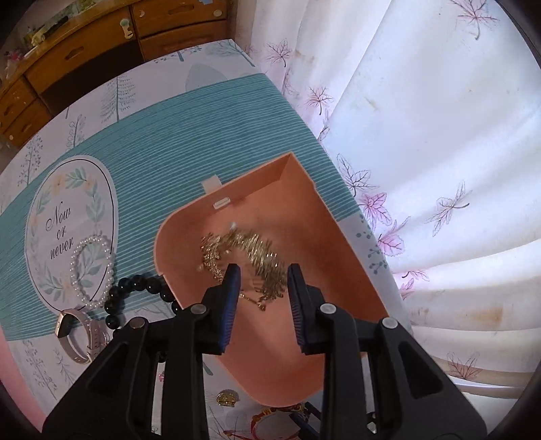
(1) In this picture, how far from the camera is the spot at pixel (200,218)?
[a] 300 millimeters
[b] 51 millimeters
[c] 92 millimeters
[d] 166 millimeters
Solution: [d]
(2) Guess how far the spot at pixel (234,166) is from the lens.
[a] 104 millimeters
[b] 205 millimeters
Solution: [b]
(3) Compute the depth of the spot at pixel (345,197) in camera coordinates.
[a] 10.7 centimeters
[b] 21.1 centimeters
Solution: [b]
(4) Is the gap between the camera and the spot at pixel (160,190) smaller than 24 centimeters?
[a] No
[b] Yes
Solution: [b]
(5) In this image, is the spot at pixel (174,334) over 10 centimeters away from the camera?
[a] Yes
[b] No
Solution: [b]
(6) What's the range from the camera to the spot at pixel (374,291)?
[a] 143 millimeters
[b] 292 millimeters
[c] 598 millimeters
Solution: [a]
